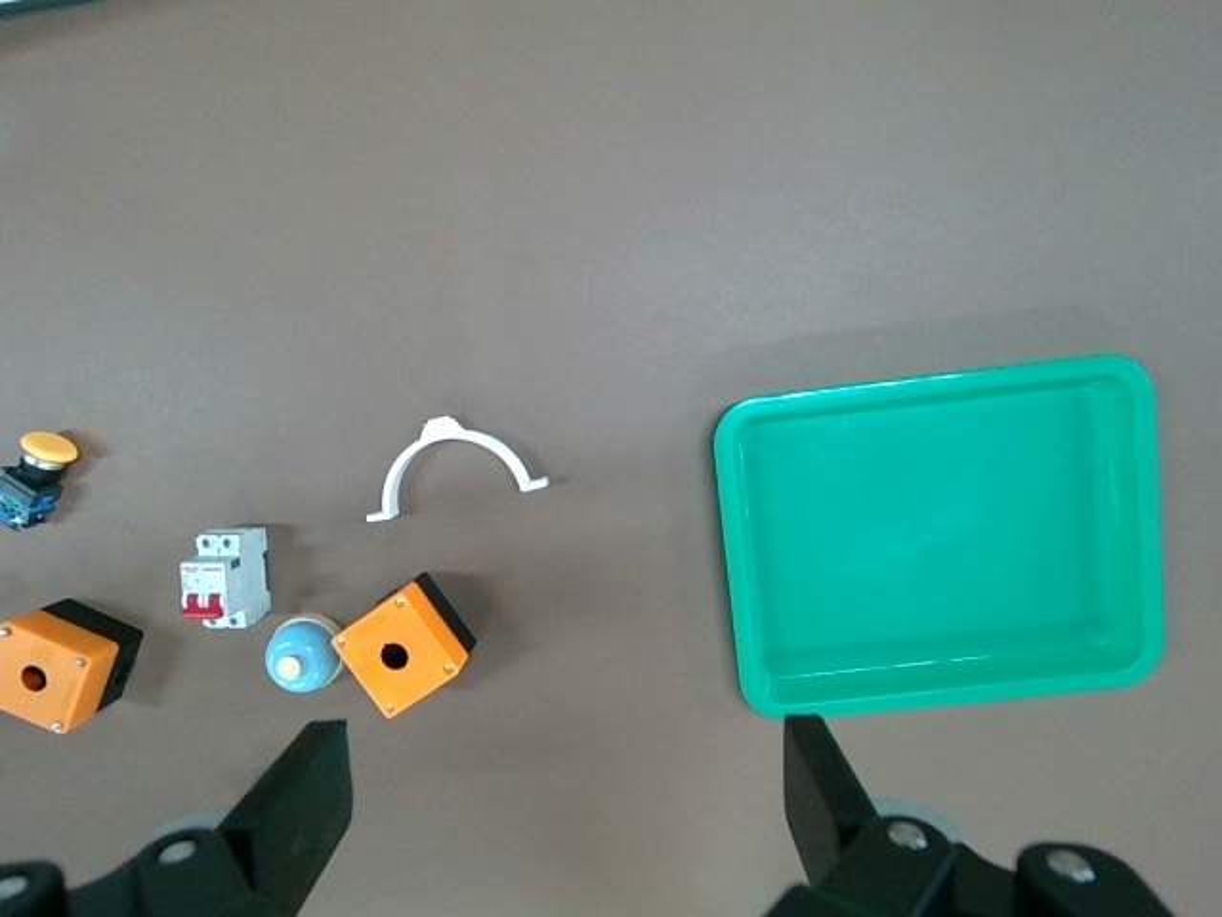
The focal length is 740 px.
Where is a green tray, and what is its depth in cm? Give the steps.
Position in the image: (944, 535)
Edges: (728, 562), (1157, 516)
Size in the image = √((1157 - 728)² + (562 - 516)²) = 431 px
Actual size ≈ 32.9 cm
Distance = focal length · actual size / size in the image = 740 · 32.9 / 431 = 56.5 cm
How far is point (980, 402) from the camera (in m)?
0.584
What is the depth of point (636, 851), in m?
0.648
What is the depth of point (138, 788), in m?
0.665
